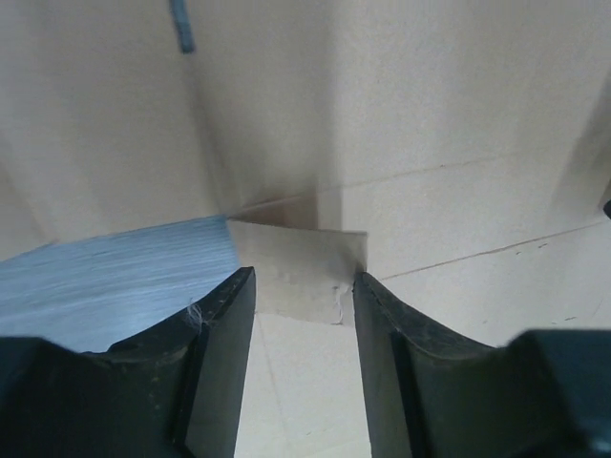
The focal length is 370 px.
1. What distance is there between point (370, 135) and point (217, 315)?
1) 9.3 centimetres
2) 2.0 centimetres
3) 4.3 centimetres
1) 9.3 centimetres
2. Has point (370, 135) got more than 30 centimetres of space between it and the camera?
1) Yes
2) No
2) No
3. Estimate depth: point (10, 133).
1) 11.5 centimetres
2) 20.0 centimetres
1) 11.5 centimetres
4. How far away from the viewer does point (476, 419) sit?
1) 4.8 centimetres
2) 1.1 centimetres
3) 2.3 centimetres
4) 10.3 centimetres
1) 4.8 centimetres
